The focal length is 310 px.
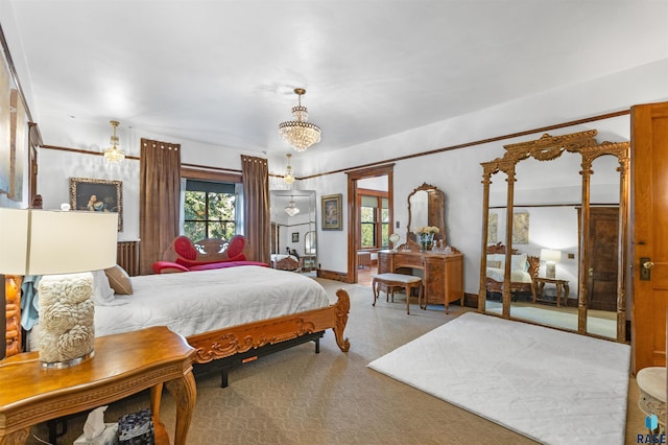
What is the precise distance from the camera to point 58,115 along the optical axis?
462cm

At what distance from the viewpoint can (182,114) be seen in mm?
4535

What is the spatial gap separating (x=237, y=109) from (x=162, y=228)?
2576 mm

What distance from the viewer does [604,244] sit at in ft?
11.4

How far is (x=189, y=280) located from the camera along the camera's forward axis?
3.04 m

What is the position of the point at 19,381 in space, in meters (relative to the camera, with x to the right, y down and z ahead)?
(-1.19, 0.60, 1.17)

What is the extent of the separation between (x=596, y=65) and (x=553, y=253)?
211 centimetres

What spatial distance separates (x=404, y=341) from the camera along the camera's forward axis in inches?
131

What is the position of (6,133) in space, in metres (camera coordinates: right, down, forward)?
(-2.03, -0.55, 1.92)

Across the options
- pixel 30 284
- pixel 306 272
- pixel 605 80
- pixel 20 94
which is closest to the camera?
pixel 30 284

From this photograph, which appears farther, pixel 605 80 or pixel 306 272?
pixel 306 272

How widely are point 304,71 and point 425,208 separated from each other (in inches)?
116

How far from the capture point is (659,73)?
315 cm

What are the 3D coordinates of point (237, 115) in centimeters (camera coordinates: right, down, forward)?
(-143, -158, 458)

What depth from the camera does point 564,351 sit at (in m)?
3.00

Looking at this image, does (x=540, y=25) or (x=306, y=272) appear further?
(x=306, y=272)

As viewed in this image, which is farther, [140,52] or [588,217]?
[588,217]

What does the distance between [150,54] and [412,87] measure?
280 cm

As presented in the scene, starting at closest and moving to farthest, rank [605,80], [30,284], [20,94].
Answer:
[30,284]
[20,94]
[605,80]

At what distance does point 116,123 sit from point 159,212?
1.52 metres

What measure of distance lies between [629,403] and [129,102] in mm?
5920

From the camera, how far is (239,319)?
2.43m

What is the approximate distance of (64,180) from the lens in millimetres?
4723
